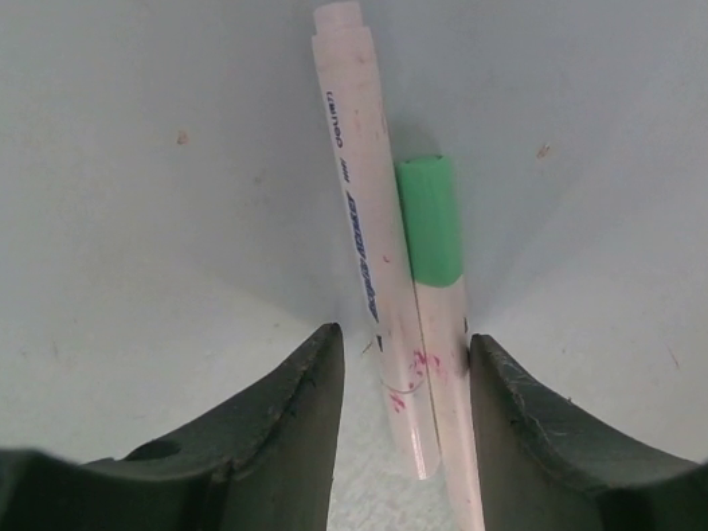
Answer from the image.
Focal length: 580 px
Tell me the distance between the camera and the green cap at (429, 219). Roughly is fine. 133 mm
Work out how far the desk at (36, 219) is from the camera's viewpoint. Roughly is fine. 142 mm
How far is the desk at (36, 219) from the green cap at (429, 219)? Roughly is fine. 92 mm
How far does the camera sit from the point at (456, 176)? Roughly is fine. 141 mm
Which is nearer in depth, the point at (184, 382) or the point at (470, 82)? the point at (470, 82)
How far is the point at (36, 8) from where the picture was taken? Roughly is fine. 127 mm
Less than 220 mm from the camera: is that where the point at (325, 382) is? Write 1 for yes and 0 for no. 1
Compared with the point at (368, 51), is the point at (606, 335) closer to the camera? Write 1 for yes and 0 for no. 0
